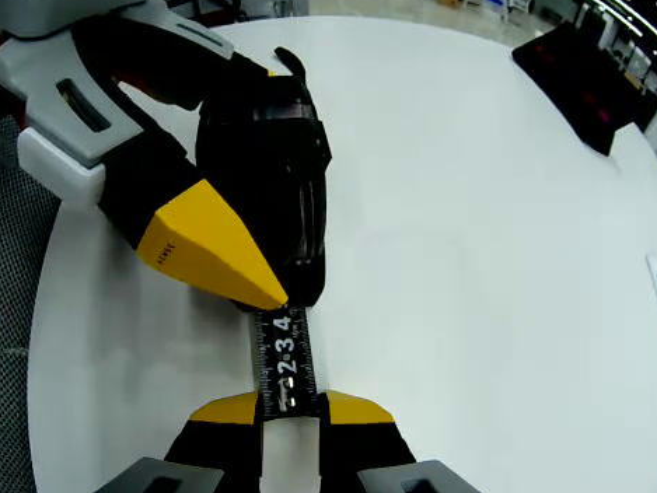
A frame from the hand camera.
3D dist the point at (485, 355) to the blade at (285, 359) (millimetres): 112
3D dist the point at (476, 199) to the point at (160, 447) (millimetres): 245
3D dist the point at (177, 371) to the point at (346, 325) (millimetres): 90
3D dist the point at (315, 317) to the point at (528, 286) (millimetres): 141
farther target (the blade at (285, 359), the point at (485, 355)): point at (485, 355)
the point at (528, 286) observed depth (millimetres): 164
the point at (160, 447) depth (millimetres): 106
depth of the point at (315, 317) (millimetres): 146
